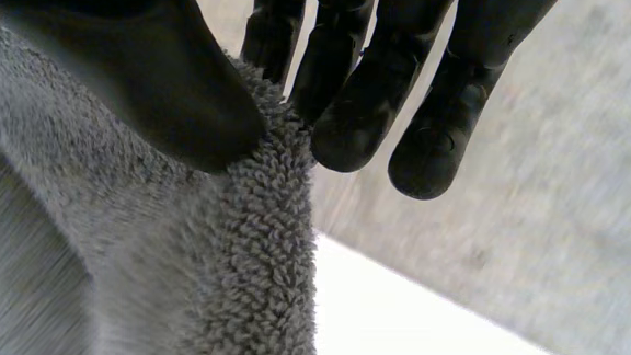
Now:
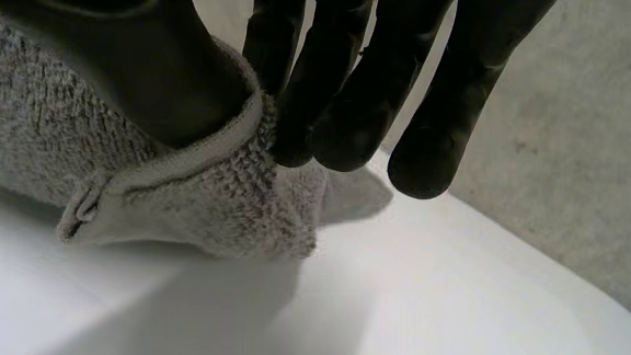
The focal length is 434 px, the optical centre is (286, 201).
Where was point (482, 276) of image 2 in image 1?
out of view
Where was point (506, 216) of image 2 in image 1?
out of view
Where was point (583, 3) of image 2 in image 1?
out of view
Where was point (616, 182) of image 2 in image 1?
out of view
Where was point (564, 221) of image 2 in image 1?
out of view
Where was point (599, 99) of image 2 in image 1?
out of view
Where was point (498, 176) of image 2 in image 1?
out of view
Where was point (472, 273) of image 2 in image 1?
out of view
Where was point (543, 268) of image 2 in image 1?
out of view
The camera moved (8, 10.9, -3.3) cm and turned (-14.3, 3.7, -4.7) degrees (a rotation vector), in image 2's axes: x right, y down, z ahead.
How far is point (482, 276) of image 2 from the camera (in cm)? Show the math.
Match in image 1: out of view, so can't triangulate
Estimated depth ≈ 44.1 cm
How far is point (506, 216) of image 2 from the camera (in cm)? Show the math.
Match in image 1: out of view, so can't triangulate
Estimated depth ≈ 61.0 cm
